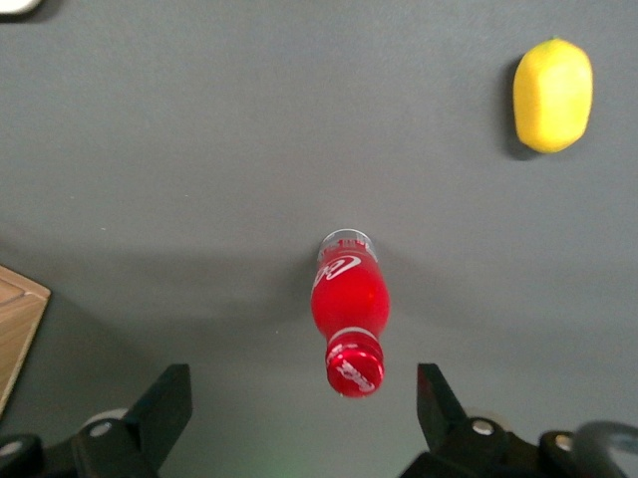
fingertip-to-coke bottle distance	7 cm.
